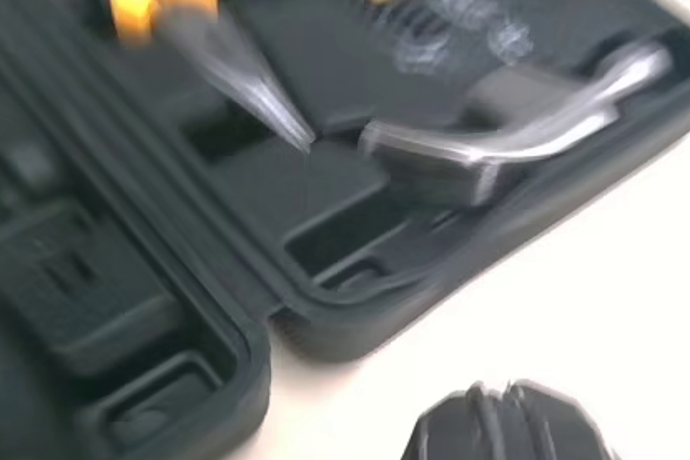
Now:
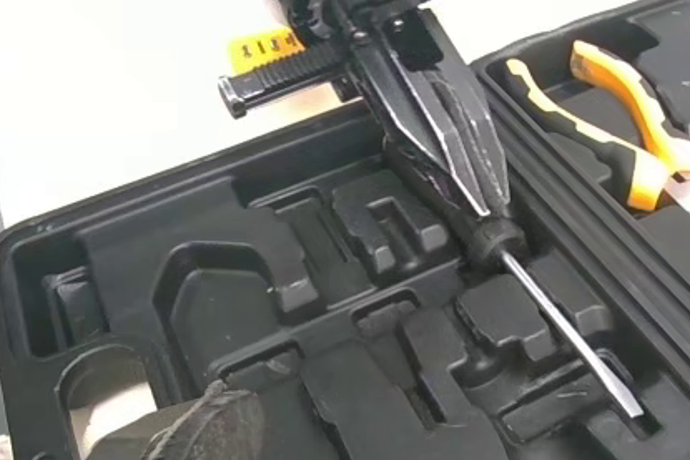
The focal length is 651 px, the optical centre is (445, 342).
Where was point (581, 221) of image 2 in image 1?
[26, 45]
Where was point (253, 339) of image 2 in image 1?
out of view
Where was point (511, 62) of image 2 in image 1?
out of view
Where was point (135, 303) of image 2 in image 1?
out of view
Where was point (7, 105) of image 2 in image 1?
out of view
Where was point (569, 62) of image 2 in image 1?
out of view
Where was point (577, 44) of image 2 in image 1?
out of view
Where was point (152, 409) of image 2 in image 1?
out of view
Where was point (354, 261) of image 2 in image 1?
out of view
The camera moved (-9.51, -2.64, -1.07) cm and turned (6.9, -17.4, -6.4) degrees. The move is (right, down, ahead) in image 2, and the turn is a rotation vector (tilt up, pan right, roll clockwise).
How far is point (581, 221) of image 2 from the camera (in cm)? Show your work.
In image 1: (26, 45)
Lens distortion: too large to triangulate
Depth by eye ≈ 22.5 cm
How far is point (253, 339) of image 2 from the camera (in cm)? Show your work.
In image 1: out of view, so can't triangulate
Depth by eye ≈ 21.9 cm
